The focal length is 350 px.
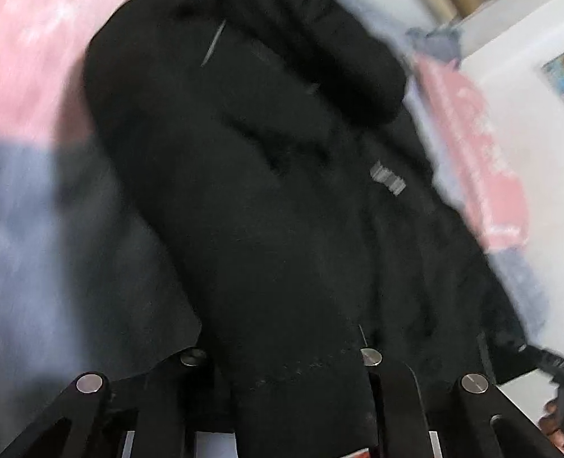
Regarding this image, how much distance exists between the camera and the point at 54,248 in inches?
5.01

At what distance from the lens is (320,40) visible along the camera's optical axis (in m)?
0.318

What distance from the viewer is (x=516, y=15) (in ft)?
3.048

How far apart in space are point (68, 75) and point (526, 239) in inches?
47.52

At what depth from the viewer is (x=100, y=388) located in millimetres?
69

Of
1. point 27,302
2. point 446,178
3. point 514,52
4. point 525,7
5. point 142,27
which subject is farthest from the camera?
point 514,52

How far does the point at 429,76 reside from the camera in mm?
996

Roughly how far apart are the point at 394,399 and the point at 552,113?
1.436 metres

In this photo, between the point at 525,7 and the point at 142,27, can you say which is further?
the point at 525,7

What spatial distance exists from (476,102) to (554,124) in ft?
1.244

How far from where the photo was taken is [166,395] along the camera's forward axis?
72 millimetres

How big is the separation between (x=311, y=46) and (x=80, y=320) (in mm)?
321

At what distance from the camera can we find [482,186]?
2.724 ft

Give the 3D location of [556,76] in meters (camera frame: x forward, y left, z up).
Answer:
(0.955, -1.099, 0.576)

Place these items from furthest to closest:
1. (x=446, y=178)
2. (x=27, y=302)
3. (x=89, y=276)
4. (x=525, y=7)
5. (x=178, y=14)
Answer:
1. (x=525, y=7)
2. (x=446, y=178)
3. (x=178, y=14)
4. (x=89, y=276)
5. (x=27, y=302)

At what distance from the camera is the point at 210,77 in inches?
9.09

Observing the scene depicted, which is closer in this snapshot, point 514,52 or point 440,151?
point 440,151

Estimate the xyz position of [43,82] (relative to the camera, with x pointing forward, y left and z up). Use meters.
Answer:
(0.141, 0.129, 0.075)

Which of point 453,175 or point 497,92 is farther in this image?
point 497,92

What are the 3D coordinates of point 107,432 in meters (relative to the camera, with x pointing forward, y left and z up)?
(0.065, 0.042, -0.050)

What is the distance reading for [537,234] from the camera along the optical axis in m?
0.979

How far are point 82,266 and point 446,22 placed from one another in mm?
1504

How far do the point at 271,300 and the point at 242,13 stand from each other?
300 mm
